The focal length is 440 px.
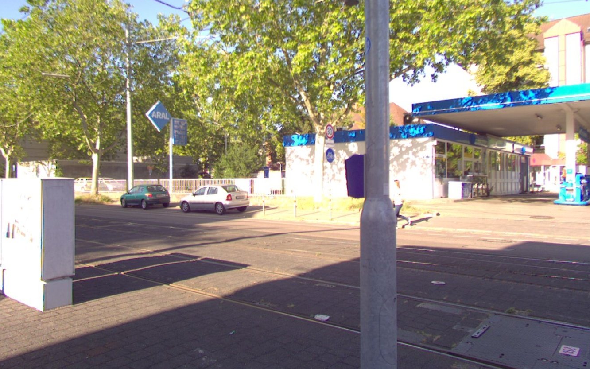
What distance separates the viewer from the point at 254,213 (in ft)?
70.0

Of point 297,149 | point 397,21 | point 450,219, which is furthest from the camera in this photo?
point 297,149

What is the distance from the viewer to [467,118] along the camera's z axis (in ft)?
82.3

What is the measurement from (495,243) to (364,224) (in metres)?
6.32

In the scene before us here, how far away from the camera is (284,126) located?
63.7 metres

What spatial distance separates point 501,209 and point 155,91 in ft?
86.2

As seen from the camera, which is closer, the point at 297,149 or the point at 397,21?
the point at 397,21

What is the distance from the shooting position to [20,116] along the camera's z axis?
33.4 m

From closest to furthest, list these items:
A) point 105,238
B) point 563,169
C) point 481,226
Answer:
point 105,238 → point 481,226 → point 563,169

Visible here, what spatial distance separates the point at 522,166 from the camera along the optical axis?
43699 mm

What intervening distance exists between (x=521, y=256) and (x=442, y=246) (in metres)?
1.56

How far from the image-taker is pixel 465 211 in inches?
751

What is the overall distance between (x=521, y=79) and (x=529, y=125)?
2928cm

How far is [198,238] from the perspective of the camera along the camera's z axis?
1063 centimetres

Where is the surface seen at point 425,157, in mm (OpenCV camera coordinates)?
(6673, -1393, 23511)

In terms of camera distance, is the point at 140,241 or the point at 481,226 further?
the point at 481,226

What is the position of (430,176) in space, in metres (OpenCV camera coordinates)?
(6.91, -0.43, 23.42)

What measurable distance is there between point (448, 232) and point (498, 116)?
43.7 ft

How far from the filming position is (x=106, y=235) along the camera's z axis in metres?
11.0

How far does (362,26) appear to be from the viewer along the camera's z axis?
73.8 inches

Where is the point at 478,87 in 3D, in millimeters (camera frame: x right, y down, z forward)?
(21914, -11457, 54967)

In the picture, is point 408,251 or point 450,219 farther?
point 450,219

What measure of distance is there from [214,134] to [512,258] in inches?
2018
